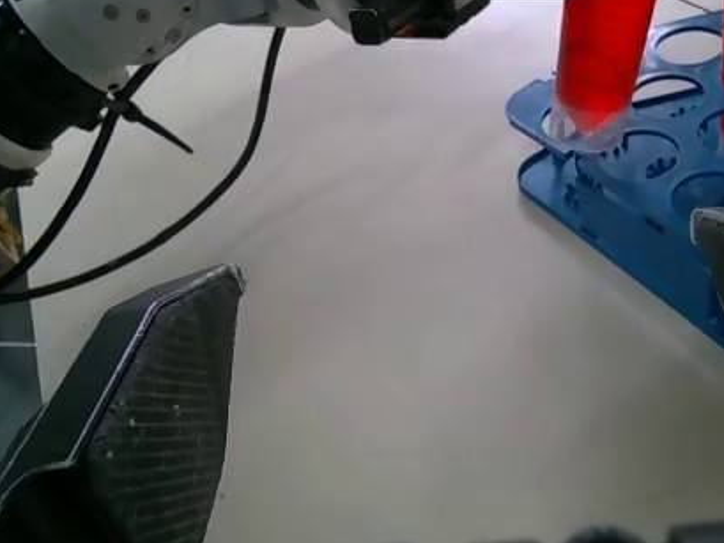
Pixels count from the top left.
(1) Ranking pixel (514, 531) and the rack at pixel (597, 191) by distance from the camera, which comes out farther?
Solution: The rack at pixel (597, 191).
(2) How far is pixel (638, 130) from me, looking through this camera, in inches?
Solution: Around 10.2 in.
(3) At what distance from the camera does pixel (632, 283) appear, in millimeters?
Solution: Around 265 mm.
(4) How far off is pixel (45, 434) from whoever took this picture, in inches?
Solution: Around 2.6 in.
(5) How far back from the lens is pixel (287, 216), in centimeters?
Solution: Around 33.7 cm.
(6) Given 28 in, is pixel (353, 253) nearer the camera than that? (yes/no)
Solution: Yes.
